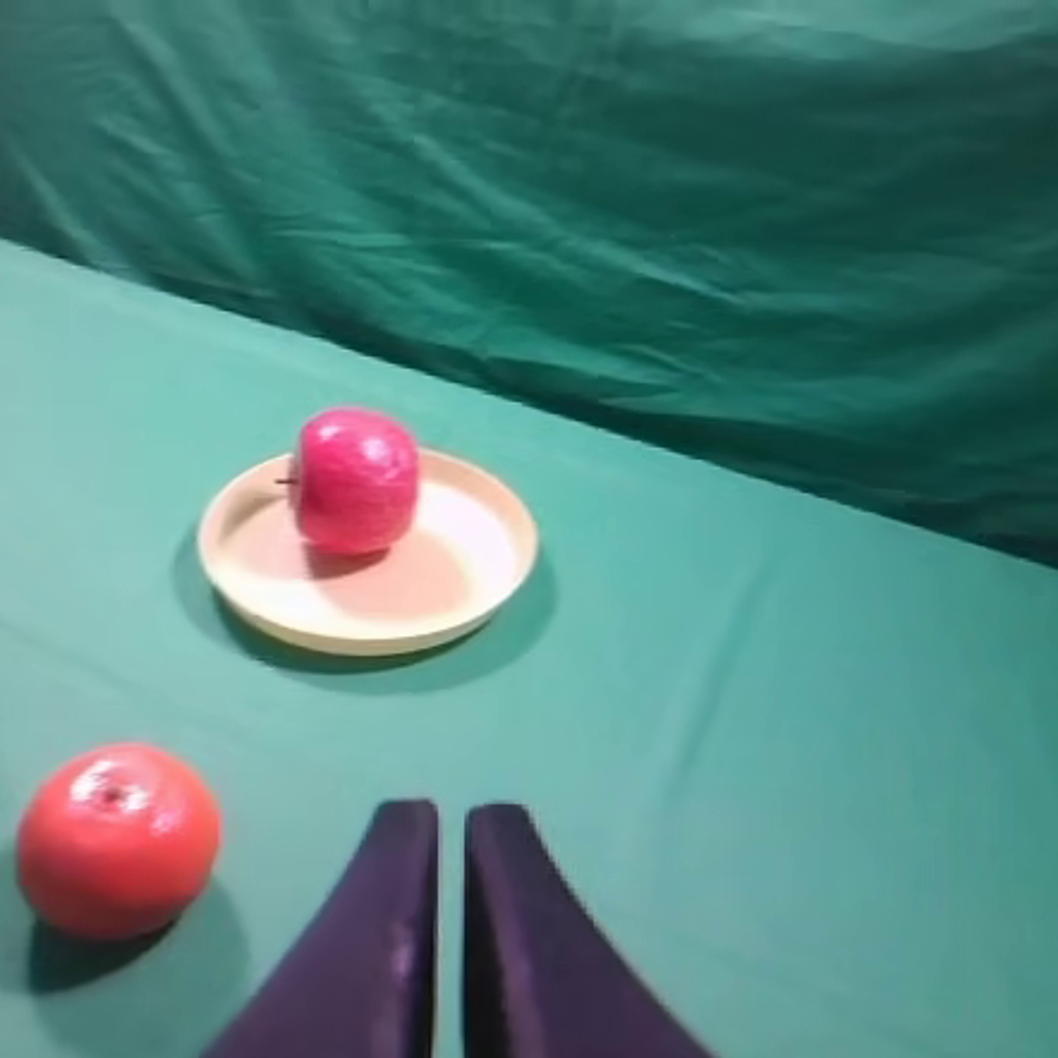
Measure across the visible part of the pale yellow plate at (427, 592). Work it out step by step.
Real size ≈ 18.3 cm
Edges: (202, 560), (534, 548)
Size in pixels = √((534 - 202)² + (560 - 548)²) = 332 px
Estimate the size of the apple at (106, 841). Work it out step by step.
Real size ≈ 7.4 cm
Edges: (17, 841), (219, 841)
Size in pixels = 219 - 17 = 202 px
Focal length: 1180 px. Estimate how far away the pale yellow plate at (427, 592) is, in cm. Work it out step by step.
Depth = focal length × real size / size in pixels = 1180 × 18.3 / 332 = 65.0 cm
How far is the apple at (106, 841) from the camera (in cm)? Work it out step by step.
Depth = focal length × real size / size in pixels = 1180 × 7.4 / 202 = 43.2 cm
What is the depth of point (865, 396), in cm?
74.1
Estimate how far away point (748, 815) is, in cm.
53.5
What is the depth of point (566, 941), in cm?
8.9
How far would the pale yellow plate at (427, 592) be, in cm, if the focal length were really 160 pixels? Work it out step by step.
Depth = focal length × real size / size in pixels = 160 × 18.3 / 332 = 8.8 cm
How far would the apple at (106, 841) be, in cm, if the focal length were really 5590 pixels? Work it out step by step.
Depth = focal length × real size / size in pixels = 5590 × 7.4 / 202 = 204.8 cm
